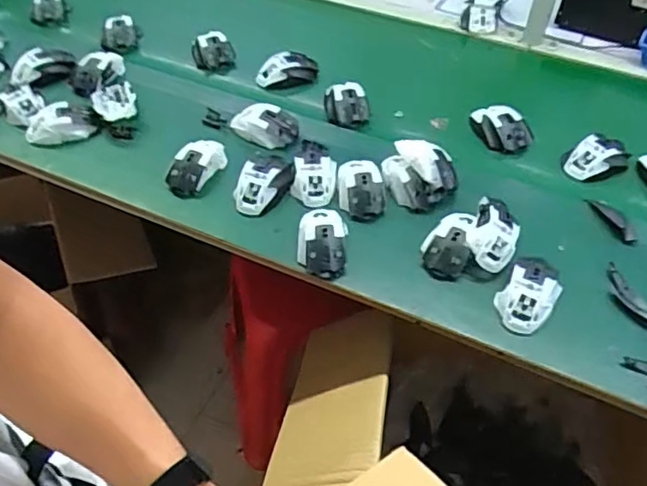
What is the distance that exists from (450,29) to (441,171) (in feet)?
1.692

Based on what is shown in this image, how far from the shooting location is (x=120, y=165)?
914 mm

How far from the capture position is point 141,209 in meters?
0.866

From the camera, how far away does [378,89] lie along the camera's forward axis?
1.501 m

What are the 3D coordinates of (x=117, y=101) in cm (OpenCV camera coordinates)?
(-34.6, -23.8, 97.8)

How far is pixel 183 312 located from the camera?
1834 millimetres

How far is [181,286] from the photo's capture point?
182.6 centimetres

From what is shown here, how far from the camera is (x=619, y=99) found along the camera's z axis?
121.2cm

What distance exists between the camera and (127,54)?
111.3cm

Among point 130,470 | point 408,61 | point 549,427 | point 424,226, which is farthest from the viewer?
point 408,61

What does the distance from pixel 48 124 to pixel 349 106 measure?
1.629ft

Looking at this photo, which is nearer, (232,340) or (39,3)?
(39,3)

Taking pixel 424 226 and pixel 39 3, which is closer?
pixel 424 226

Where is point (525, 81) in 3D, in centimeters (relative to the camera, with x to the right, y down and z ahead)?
(43.9, -35.1, 126.1)

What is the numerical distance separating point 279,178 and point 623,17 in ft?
2.849

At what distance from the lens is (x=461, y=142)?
1.040m

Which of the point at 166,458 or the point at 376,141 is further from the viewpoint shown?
the point at 376,141

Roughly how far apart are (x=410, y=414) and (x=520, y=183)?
1.440ft

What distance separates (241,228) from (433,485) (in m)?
0.452

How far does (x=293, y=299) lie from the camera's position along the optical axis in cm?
100.3

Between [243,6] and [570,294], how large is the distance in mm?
1019

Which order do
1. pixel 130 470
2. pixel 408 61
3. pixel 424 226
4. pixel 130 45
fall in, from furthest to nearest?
pixel 408 61 → pixel 130 45 → pixel 424 226 → pixel 130 470

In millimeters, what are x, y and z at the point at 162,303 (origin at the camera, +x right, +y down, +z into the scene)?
(-509, 191, 1839)
